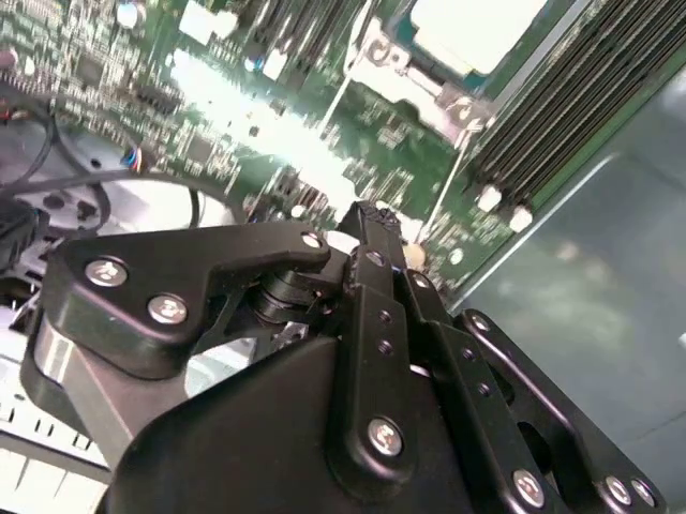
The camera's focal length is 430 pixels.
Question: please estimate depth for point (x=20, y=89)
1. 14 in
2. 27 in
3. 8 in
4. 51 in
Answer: 3.

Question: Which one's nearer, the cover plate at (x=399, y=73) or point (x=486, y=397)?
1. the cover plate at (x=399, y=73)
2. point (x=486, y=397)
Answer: 2.

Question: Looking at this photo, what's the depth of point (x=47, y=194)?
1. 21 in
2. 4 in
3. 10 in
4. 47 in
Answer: 3.

